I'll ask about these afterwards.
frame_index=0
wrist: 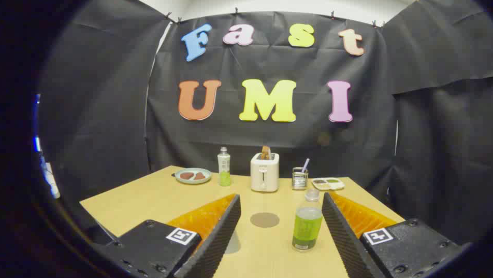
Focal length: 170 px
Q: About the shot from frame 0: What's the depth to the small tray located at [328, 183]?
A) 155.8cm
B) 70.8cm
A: B) 70.8cm
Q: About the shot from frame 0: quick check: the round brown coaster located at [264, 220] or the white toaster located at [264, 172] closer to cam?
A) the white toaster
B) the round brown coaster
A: B) the round brown coaster
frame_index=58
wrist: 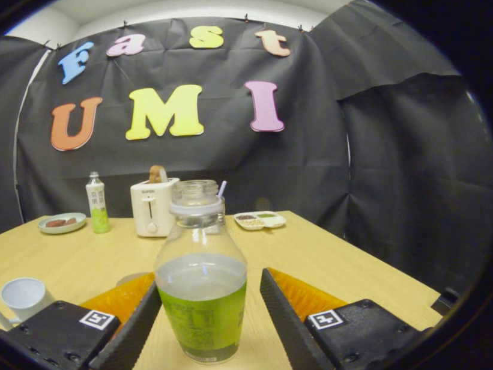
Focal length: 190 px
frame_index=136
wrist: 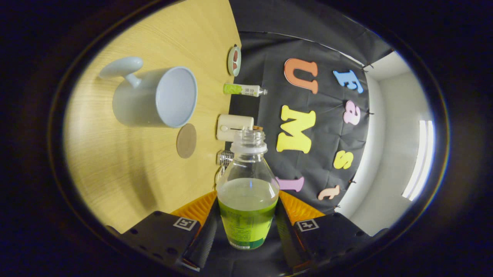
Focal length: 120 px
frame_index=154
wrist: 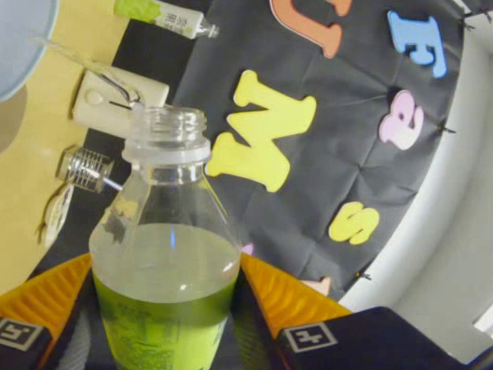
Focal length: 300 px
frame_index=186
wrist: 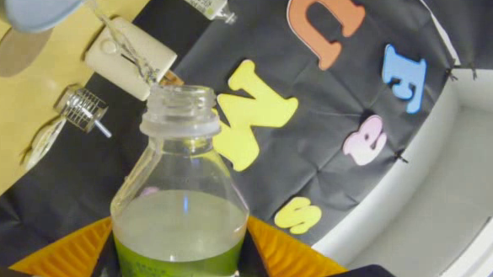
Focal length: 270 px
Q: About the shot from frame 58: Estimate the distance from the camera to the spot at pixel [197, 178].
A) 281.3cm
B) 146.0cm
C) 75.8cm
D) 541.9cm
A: C) 75.8cm
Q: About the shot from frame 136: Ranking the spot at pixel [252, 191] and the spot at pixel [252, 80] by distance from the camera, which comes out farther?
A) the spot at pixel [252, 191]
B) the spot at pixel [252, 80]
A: B) the spot at pixel [252, 80]
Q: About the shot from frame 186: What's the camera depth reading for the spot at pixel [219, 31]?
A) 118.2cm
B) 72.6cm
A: B) 72.6cm
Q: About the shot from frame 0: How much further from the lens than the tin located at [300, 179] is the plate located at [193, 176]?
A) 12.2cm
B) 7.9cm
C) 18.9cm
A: A) 12.2cm
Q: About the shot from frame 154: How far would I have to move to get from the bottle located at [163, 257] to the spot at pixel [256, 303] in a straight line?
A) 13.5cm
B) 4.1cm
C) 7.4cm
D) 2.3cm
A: B) 4.1cm
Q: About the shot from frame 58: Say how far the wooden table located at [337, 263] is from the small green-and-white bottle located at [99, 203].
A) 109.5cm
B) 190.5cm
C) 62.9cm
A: C) 62.9cm
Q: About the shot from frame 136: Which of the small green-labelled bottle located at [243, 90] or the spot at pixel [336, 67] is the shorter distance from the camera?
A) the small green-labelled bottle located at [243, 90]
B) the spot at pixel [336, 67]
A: A) the small green-labelled bottle located at [243, 90]
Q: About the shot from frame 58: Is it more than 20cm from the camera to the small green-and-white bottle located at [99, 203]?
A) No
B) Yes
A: B) Yes
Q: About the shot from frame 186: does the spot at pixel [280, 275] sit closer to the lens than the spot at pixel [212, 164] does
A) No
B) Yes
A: B) Yes
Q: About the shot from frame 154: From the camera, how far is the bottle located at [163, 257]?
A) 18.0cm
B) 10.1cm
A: B) 10.1cm
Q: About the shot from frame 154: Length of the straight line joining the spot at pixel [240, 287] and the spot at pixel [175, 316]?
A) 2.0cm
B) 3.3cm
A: B) 3.3cm
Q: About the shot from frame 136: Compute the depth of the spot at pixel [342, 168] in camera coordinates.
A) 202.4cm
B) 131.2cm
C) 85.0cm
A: C) 85.0cm
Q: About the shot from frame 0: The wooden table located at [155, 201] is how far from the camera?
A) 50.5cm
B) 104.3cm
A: A) 50.5cm
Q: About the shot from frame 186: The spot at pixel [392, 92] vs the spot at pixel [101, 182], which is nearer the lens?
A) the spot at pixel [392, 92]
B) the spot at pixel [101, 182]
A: B) the spot at pixel [101, 182]
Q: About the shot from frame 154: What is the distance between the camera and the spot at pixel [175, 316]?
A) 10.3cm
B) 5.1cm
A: A) 10.3cm
